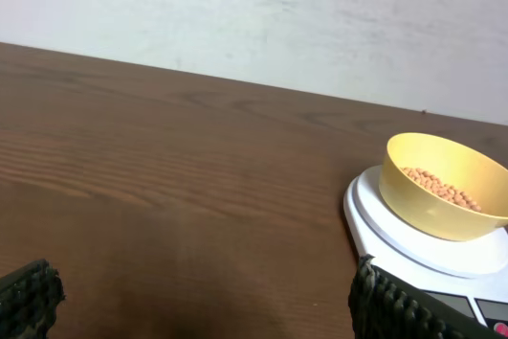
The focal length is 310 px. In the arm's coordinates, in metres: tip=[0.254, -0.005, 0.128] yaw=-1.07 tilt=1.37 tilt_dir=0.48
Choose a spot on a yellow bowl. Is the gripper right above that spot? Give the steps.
Yellow bowl: pixel (464, 168)
Spot straight below the gripper: below the image
Offset right in the image: about 0.272 m
Offset up in the image: about 0.198 m
Image right, in the arm's axes = (cos(yaw), sin(yaw)) = (cos(-1.07), sin(-1.07)) = (0.480, -0.877)
Image up, in the arm's axes = (-sin(yaw), cos(yaw)) = (0.877, 0.480)
Move = offset right * image right + offset up * image up = 0.272 * (0.480, -0.877) + 0.198 * (0.877, 0.480) = (0.304, -0.144) m
Target = tip + move = (0.254, -0.005) + (0.304, -0.144) = (0.558, -0.149) m
Distance to move = sqrt(0.304^2 + (-0.144)^2) = 0.336 m
Lined up (within 0.02 m)? 0.336 >= 0.02, so no
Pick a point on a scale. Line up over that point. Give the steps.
Scale: pixel (459, 271)
Spot straight below the gripper: below the image
Offset right in the image: about 0.231 m
Offset up in the image: about 0.101 m
Image right, in the arm's axes = (cos(yaw), sin(yaw)) = (cos(-1.07), sin(-1.07)) = (0.480, -0.877)
Image up, in the arm's axes = (-sin(yaw), cos(yaw)) = (0.877, 0.480)
Move = offset right * image right + offset up * image up = 0.231 * (0.480, -0.877) + 0.101 * (0.877, 0.480) = (0.199, -0.154) m
Target = tip + move = (0.254, -0.005) + (0.199, -0.154) = (0.453, -0.159) m
Distance to move = sqrt(0.199^2 + (-0.154)^2) = 0.252 m
Lined up to begin with (within 0.02 m)? 0.252 >= 0.02, so no
